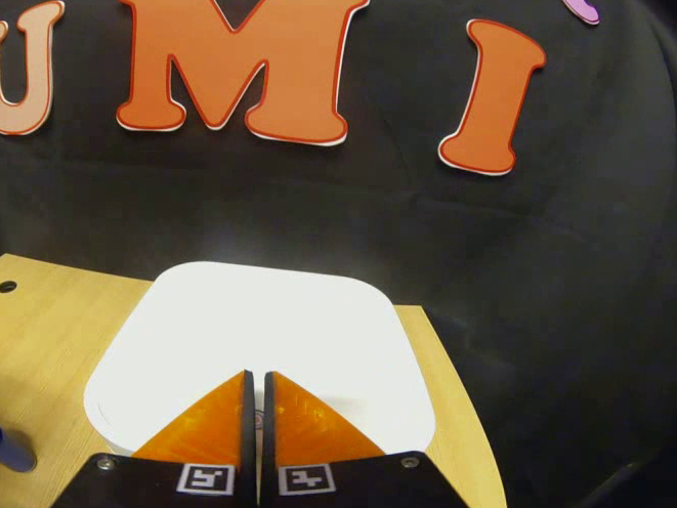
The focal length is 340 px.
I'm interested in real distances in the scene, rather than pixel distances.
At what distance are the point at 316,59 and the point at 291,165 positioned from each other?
185mm

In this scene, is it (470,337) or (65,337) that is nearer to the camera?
(65,337)

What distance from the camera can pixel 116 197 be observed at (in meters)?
0.484

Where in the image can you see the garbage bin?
(110,416)

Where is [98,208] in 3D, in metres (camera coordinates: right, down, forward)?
(-0.448, -0.096, 0.496)

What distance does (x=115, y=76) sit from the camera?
33.8 centimetres

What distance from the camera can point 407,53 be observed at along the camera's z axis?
374 millimetres

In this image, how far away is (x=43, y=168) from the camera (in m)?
0.418

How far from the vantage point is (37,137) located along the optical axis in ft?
1.226

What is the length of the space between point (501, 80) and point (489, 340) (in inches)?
24.70

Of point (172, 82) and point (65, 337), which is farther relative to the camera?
point (65, 337)

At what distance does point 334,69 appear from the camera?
0.380m

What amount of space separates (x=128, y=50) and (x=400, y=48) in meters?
0.395

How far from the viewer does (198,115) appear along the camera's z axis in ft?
1.328

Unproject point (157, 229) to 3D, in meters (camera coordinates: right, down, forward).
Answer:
(-0.331, -0.049, 0.539)

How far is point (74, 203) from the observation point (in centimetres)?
48.0

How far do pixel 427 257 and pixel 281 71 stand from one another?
45.0 centimetres

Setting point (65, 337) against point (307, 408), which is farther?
point (65, 337)
